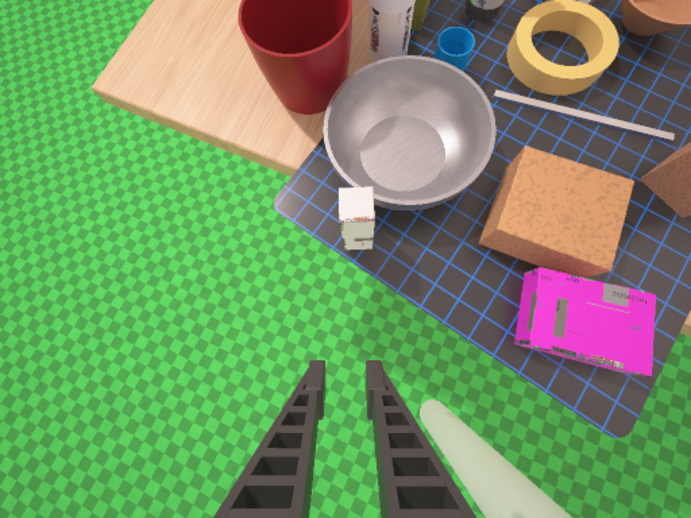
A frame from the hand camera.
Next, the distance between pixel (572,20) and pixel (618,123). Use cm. 13 centimeters
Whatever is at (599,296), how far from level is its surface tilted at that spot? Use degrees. 0 degrees
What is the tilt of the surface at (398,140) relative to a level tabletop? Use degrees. 0 degrees
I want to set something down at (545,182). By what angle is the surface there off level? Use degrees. 0 degrees
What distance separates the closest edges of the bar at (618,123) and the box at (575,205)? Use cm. 9 centimeters
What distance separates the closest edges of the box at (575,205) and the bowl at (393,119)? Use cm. 3 centimeters
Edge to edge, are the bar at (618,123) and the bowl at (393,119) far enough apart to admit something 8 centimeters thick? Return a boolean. False
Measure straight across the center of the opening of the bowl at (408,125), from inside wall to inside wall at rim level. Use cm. 16 centimeters
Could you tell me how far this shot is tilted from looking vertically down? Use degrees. 14 degrees
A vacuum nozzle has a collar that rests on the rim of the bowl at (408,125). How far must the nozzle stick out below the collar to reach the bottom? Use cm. 5 centimeters
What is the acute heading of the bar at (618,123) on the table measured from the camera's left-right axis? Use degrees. 20 degrees
